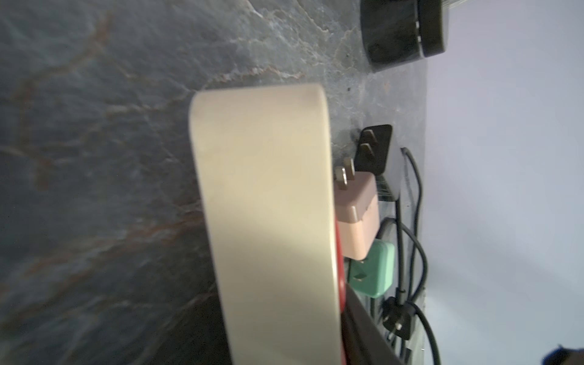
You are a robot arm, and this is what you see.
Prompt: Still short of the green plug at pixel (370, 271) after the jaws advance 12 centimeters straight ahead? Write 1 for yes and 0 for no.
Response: 0

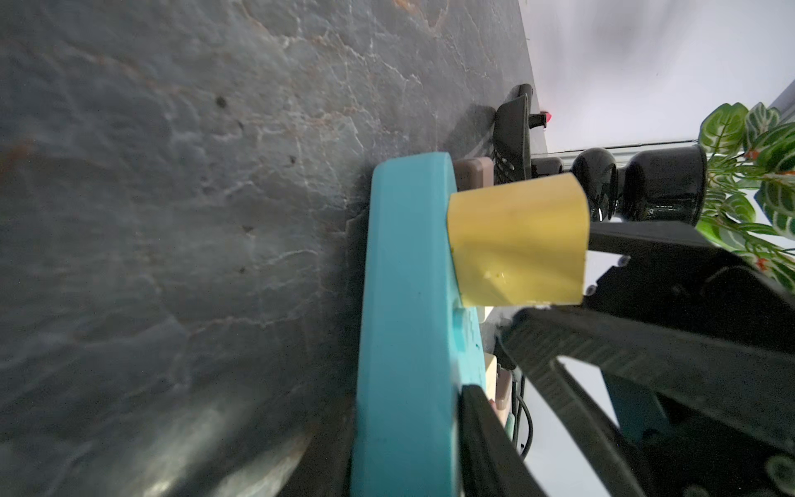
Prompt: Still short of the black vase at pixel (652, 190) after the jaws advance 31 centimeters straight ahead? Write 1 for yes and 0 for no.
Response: 0

